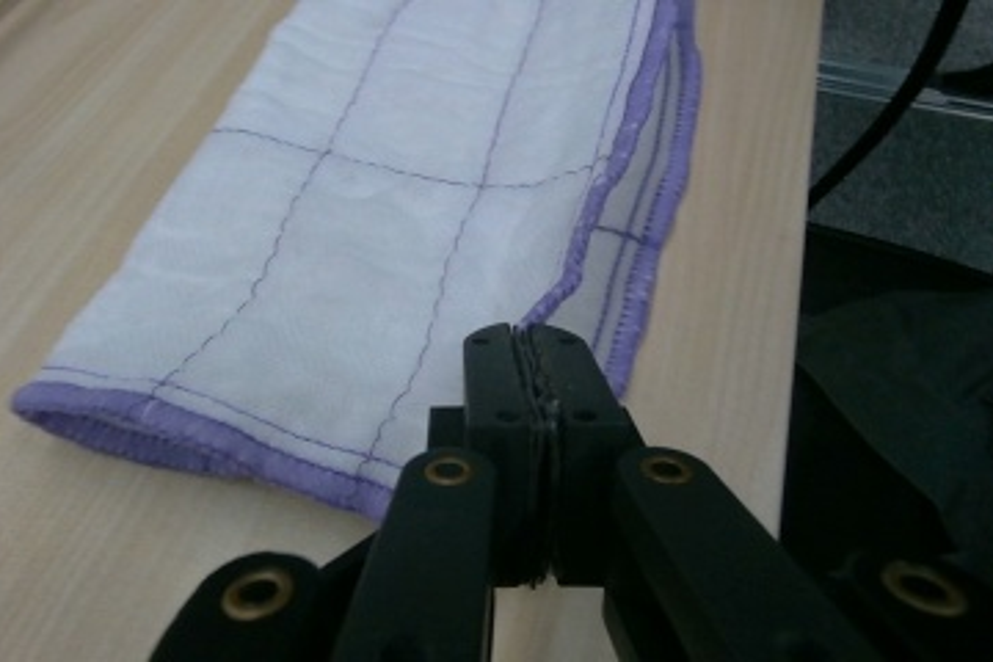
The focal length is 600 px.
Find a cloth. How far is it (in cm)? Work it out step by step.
Position in the image: (426, 194)
Edge pixels: (182, 176), (650, 286)
Size in pixels = √((650 - 182)² + (286 - 176)²) = 481 px
True size ≈ 13.7 cm
Depth = focal length × true size / size in pixels = 600 × 13.7 / 481 = 17.1 cm
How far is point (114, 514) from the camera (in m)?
0.132
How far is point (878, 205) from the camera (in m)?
0.906
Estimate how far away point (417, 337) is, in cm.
15.2
